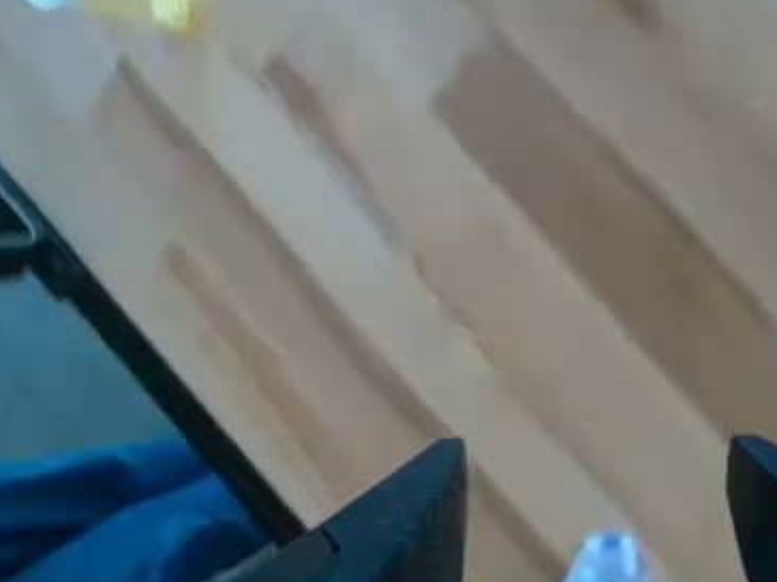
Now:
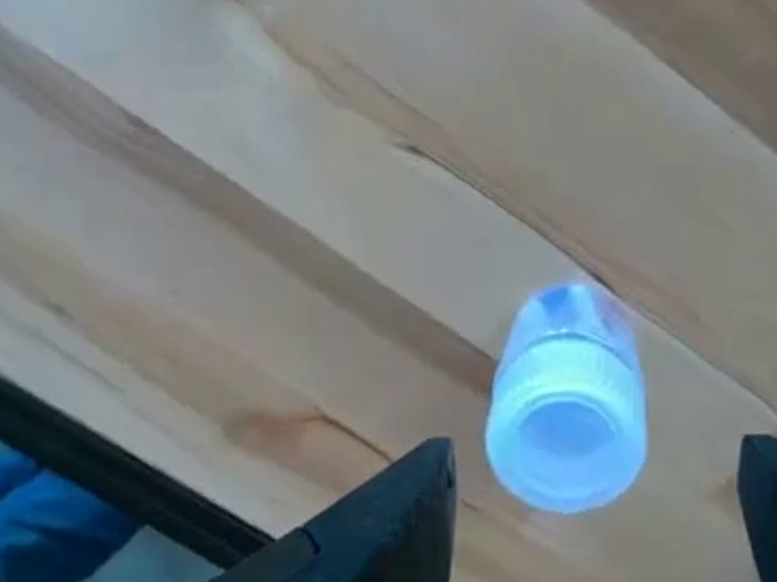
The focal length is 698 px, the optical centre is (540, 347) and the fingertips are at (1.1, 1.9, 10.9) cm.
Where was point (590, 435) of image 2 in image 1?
out of view
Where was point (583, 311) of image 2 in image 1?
[621, 559]
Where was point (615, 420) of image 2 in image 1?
out of view
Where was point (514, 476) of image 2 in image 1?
out of view
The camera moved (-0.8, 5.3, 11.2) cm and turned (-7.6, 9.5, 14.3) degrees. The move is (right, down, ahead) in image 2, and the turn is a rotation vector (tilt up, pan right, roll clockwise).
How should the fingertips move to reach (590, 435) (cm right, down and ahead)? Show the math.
Match in image 1: out of view, so can't triangulate
Estimated depth ≈ 13.9 cm
Right of the camera = (x - centre x) × depth / focal length = (590 - 540) × 13.9 / 698 = 1.0 cm
Down from the camera = (y - centre y) × depth / focal length = (435 - 347) × 13.9 / 698 = 1.8 cm
From the fingertips = (right, down, depth) - fingertips = (1.0, 1.8, 13.9) - (1.1, 1.9, 10.9) = (-0.1, -0.1, 3.0) cm
Would the fingertips close on that exact spot? no
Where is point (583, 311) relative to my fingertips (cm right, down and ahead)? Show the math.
Match in image 1: (621, 559)
Lens distortion: small
With the camera's turn undone = (621, 559) rotated by (7.6, -9.5, -14.3) degrees = (542, 449)
Shift in y = 449 - 311 = 138 px
Pixels from centre = 449 - 347 = 102 px
Depth = (focal length × move down - pixels from centre × move ahead) / shift = (698 × 5.3 - 102 × 11.2) / 138 = (3699.4 - 1142.4) / 138 = 2557 / 138 = 18.5 cm
Right of the camera = (x - centre x) × depth / focal length = (583 - 540) × 18.5 / 698 = 1.1 cm
Down from the camera = (y - centre y) × depth / focal length = (311 - 347) × 18.5 / 698 = -1.0 cm
From the fingertips = (right, down, depth) - fingertips = (1.1, -1.0, 18.5) - (1.1, 1.9, 10.9) = (0.0, -2.9, 7.6) cm
Would the fingertips close on that exact spot? no
